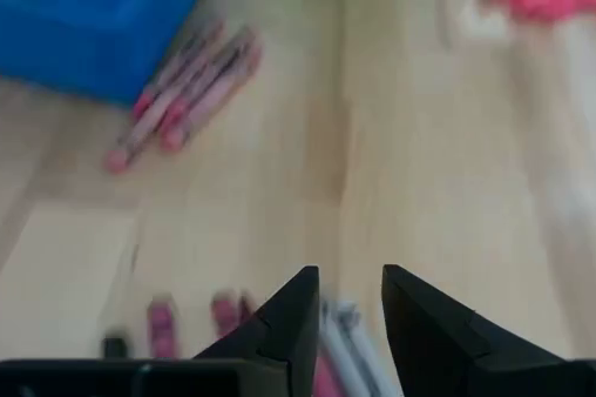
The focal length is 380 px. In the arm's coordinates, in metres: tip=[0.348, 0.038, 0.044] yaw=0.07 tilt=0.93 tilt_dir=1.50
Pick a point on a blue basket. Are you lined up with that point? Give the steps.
Blue basket: at (82, 46)
Where the gripper would land if lowered straight down: (321, 327)
Error right in the picture ~ -0.110 m
Error up in the picture ~ 0.102 m
Picture right, in the arm's axes = (cos(yaw), sin(yaw)) = (cos(0.07), sin(0.07)) = (0.998, 0.070)
Picture up, in the arm's axes = (-sin(yaw), cos(yaw)) = (-0.070, 0.998)
Move = error right * picture right + error up * picture up = -0.110 * (0.998, 0.070) + 0.102 * (-0.070, 0.998) = (-0.117, 0.094) m
New position = tip + move = (0.348, 0.038) + (-0.117, 0.094) = (0.231, 0.132) m
Distance to move = sqrt((-0.117)**2 + 0.094**2) = 0.150 m
Lined up (within 0.02 m)? 0.150 >= 0.02, so no
